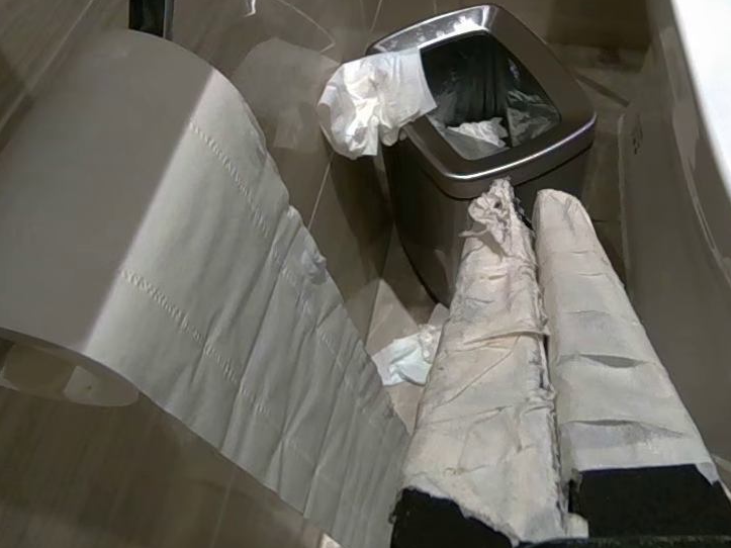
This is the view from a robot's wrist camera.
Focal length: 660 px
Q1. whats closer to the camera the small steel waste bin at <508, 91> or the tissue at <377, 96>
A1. the tissue

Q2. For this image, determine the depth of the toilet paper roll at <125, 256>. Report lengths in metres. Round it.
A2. 0.19 metres

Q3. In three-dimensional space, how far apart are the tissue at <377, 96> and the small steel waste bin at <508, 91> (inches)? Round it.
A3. 7 inches

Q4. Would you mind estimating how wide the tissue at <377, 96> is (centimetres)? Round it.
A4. 11 centimetres

